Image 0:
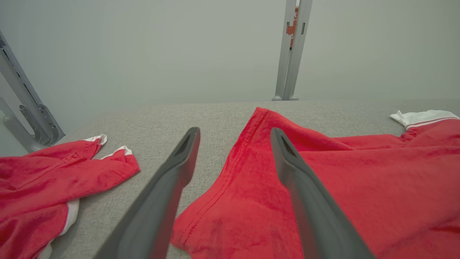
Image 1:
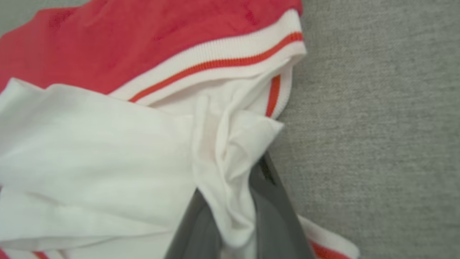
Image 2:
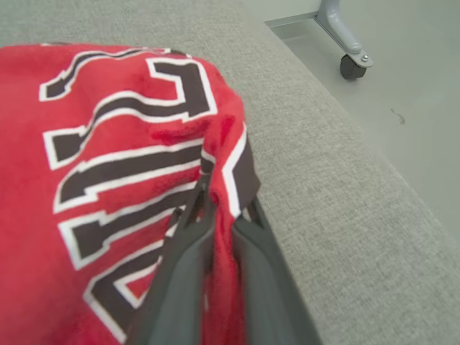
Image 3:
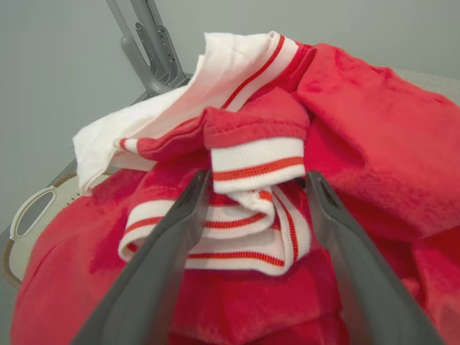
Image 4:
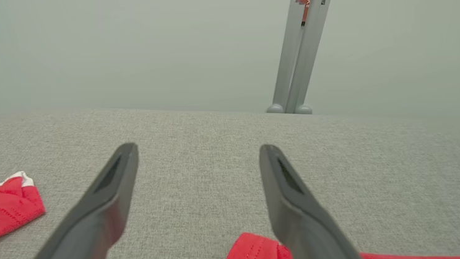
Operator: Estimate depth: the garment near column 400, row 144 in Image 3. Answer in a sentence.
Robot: The photo places the garment near column 400, row 144 in Image 3 at a depth of 3.4 inches.
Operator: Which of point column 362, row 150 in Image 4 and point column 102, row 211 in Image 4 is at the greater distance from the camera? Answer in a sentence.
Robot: Comparing how far point column 362, row 150 in Image 4 and point column 102, row 211 in Image 4 are from the camera, the farther is point column 362, row 150 in Image 4.
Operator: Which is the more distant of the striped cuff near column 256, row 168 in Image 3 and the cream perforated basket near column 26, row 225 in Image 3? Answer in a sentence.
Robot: Of the striped cuff near column 256, row 168 in Image 3 and the cream perforated basket near column 26, row 225 in Image 3, the one sitting further away is the cream perforated basket.
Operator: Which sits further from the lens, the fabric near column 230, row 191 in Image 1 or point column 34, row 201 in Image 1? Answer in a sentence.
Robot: Looking at point column 34, row 201 in Image 1 and the fabric near column 230, row 191 in Image 1, the one further back is point column 34, row 201 in Image 1.
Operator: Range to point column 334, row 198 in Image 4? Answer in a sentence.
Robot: The estimated depth of point column 334, row 198 in Image 4 from the camera is 10.8 inches.
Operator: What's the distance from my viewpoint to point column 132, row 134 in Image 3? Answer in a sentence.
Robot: Seen from the camera, point column 132, row 134 in Image 3 lies at a depth of 4.8 inches.
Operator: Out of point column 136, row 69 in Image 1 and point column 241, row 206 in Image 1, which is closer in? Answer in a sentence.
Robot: Between point column 136, row 69 in Image 1 and point column 241, row 206 in Image 1, the one closer to the camera is point column 241, row 206 in Image 1.
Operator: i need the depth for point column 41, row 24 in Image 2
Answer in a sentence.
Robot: Point column 41, row 24 in Image 2 is at a depth of 7.9 inches.
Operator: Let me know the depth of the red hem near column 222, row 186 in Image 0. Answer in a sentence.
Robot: From the look of it, the red hem near column 222, row 186 in Image 0 is 7.7 inches from the camera.
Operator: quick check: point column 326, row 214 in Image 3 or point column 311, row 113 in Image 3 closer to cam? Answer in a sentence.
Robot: Between point column 326, row 214 in Image 3 and point column 311, row 113 in Image 3, the one closer to the camera is point column 326, row 214 in Image 3.
